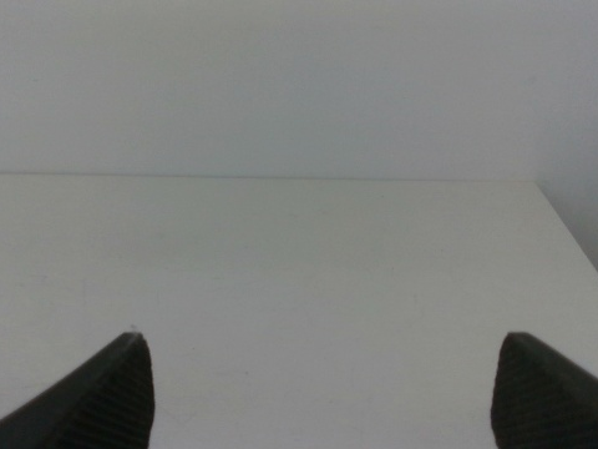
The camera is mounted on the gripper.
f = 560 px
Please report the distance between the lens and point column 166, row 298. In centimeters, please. Roughly 43.0 cm from the viewpoint.
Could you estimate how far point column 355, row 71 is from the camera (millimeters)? Close to 571 mm.
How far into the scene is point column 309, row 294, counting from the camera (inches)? Estimated at 17.1 in.
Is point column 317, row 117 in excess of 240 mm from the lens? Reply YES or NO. YES
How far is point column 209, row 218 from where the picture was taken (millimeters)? Estimated at 547 mm.
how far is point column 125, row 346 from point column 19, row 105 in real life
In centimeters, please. Roughly 59.3 cm.
